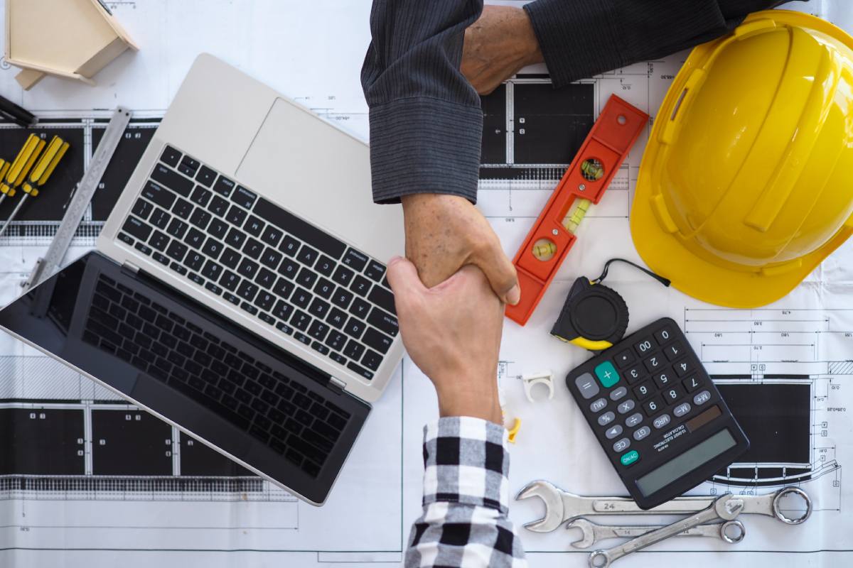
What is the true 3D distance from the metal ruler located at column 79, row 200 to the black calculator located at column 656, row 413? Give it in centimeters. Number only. 61.4
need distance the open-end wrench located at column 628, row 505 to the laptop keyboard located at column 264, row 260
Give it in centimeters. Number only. 43.3
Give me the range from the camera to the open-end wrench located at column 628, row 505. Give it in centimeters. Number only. 76.8
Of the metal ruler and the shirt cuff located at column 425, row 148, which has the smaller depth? shirt cuff
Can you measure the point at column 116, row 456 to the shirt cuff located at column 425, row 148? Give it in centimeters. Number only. 46.3
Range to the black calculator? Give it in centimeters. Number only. 74.7
